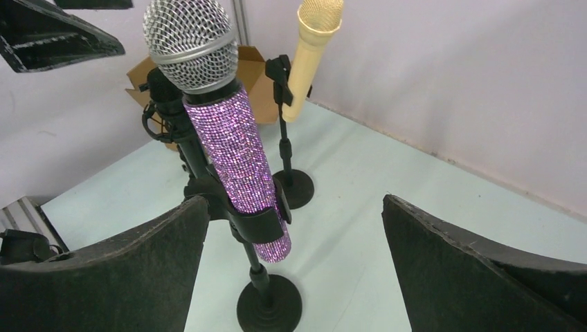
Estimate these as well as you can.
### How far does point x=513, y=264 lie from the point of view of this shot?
6.4 cm

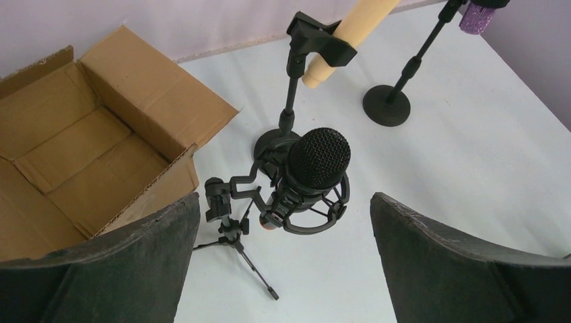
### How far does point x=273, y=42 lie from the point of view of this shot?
72.9 cm

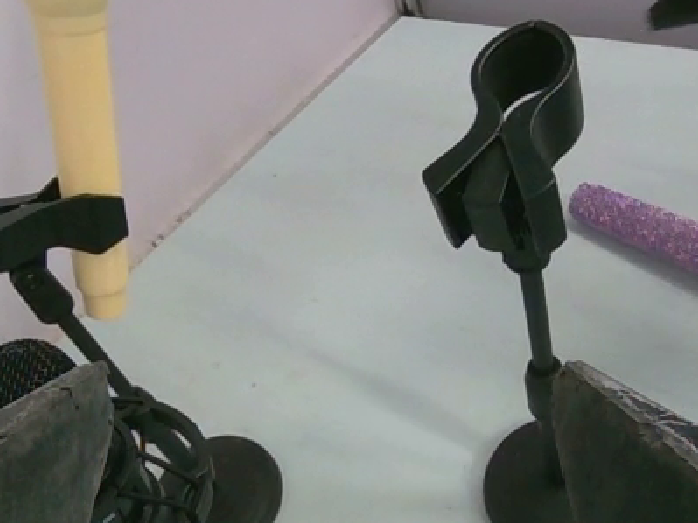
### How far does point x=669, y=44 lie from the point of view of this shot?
91.3 cm

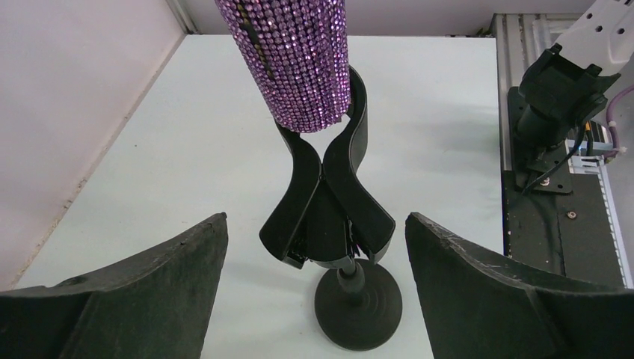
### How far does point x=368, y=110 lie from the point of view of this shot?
57.3 cm

